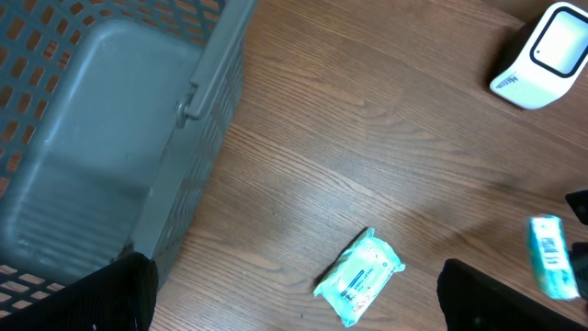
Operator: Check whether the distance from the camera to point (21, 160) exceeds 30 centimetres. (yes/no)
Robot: Yes
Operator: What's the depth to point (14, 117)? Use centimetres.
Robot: 36.8 centimetres
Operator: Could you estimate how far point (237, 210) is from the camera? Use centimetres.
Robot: 44.1 centimetres
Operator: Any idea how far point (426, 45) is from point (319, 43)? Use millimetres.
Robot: 179 millimetres
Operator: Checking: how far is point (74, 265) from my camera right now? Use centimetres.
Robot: 40.7 centimetres
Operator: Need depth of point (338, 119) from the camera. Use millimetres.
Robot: 465 millimetres
